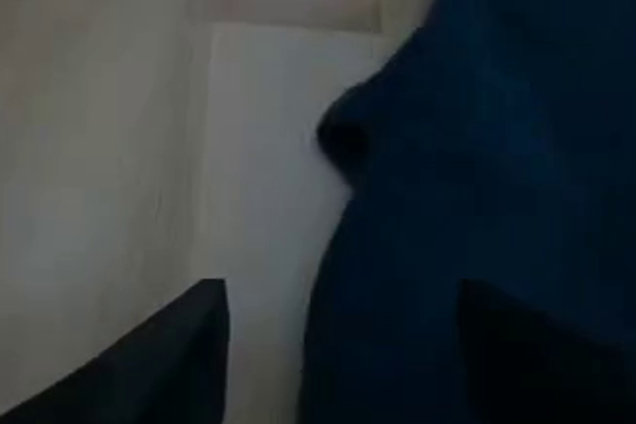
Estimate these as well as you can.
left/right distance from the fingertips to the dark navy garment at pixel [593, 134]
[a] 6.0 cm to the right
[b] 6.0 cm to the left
a
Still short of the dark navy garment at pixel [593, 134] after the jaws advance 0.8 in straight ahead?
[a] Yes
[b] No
a
